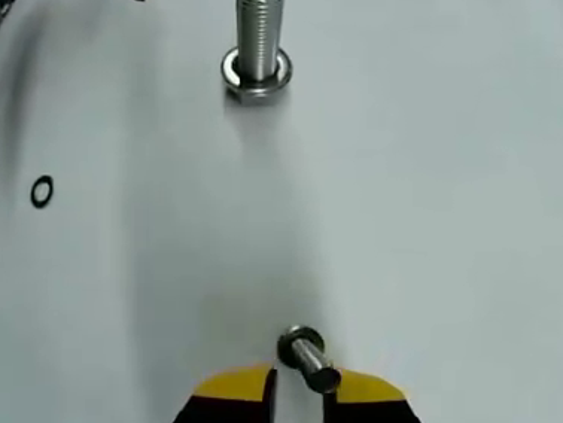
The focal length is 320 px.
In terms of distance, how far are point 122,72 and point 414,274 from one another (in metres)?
0.201

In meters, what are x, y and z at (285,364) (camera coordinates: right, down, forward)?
(0.002, 0.067, 0.127)

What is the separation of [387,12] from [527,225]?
17.8cm

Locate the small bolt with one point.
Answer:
(309,358)

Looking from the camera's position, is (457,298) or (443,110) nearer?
(457,298)

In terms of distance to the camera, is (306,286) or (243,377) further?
(306,286)

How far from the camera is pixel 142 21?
17.5 centimetres

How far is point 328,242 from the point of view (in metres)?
0.144

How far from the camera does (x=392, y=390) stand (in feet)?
0.257

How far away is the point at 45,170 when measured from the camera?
5.64 inches

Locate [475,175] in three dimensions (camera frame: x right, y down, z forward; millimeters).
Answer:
(115, -23, 161)

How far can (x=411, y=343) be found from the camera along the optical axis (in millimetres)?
134

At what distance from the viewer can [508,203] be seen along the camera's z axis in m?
0.159

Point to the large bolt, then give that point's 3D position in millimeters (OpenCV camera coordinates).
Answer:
(258, 32), at (-10, -74, 115)

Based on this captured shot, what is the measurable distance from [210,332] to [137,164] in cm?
9.0

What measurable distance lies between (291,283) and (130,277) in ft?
0.247

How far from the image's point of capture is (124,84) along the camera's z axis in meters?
0.160

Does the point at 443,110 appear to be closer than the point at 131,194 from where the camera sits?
No

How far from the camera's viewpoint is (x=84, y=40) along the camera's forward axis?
0.169 m
